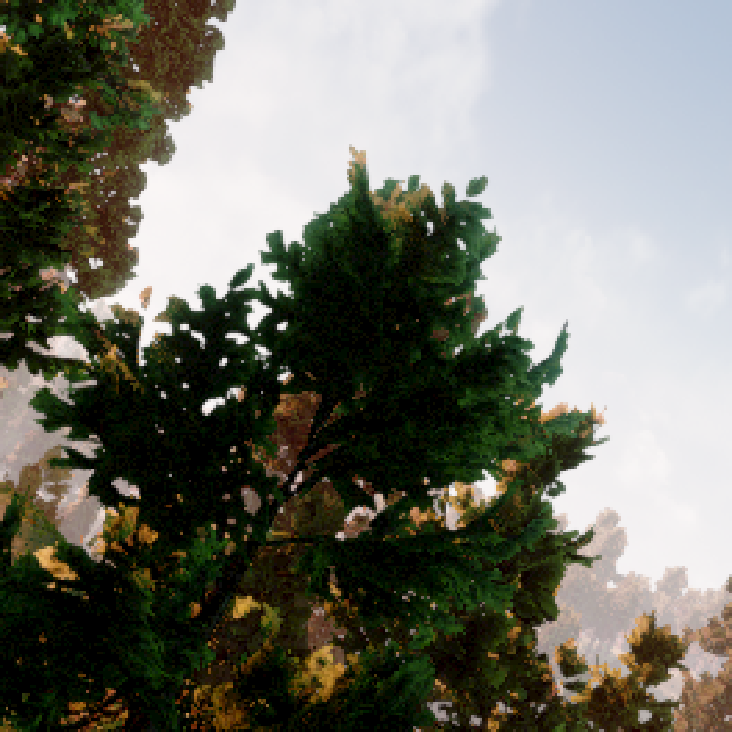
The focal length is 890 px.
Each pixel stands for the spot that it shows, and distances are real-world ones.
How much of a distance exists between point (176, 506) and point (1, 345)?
15.3 meters

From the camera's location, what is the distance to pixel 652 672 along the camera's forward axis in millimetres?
33279

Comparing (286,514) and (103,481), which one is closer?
(103,481)

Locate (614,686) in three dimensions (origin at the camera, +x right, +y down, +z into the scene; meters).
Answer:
(9.68, 12.46, 33.03)

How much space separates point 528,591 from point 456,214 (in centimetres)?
1526

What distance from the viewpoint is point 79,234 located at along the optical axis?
40.6 meters

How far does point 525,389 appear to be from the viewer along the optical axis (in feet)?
9.39

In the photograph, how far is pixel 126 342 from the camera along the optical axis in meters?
2.67

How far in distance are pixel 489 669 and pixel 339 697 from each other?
14.8 meters

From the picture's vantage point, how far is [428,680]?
3310 millimetres

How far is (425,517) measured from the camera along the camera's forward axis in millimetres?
19927

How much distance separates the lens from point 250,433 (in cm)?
248

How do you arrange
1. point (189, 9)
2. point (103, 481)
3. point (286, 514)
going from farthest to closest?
point (189, 9), point (286, 514), point (103, 481)

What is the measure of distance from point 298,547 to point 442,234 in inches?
859

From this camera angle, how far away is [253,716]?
3311mm

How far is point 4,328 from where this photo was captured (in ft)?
54.5

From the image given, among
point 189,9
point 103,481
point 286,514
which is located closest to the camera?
point 103,481

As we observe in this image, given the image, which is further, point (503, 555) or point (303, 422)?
point (303, 422)

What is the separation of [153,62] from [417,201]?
4131 cm

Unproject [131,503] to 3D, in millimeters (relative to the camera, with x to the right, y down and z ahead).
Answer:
(-735, 446, 2888)

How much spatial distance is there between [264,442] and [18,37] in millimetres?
10004

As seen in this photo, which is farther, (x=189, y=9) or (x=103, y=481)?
(x=189, y=9)

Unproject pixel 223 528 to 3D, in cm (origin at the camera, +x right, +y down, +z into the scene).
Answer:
(-44, 52, 285)
